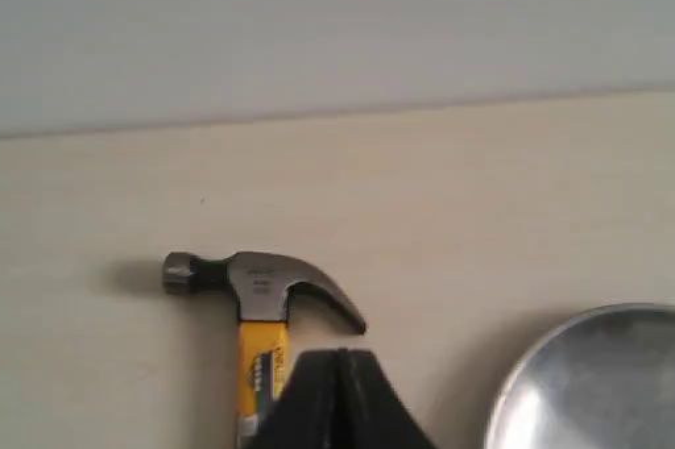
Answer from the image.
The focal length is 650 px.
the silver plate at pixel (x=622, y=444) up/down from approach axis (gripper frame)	down 6 inches
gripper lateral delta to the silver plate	right 5 inches
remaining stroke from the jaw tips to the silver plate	6 inches
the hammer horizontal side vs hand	left
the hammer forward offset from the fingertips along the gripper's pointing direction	8 inches
